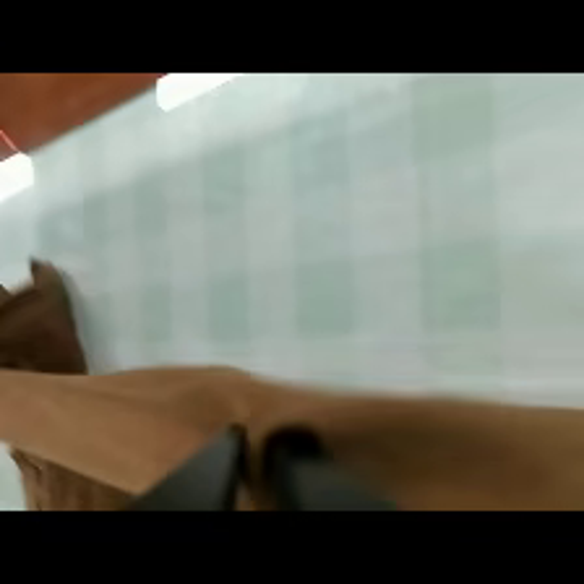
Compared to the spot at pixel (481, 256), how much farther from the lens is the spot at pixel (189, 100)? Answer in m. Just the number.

0.137

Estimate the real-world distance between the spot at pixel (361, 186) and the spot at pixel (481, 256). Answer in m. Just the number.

0.076

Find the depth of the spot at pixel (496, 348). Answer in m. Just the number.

0.267

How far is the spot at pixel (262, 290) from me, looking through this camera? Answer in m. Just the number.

0.364

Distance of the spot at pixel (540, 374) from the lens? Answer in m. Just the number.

0.254

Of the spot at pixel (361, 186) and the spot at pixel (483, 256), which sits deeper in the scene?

spot at pixel (361, 186)

